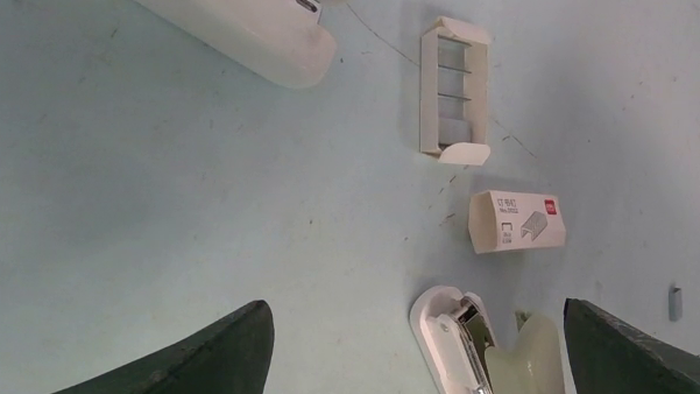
For this image, determine the depth of the small labelled box at (514, 219). Reply in plain English. That's 25.0 cm.
How wide is the small labelled box at (514, 219), so I know how far to open the claw? Reply in plain English. About 2.9 cm across.
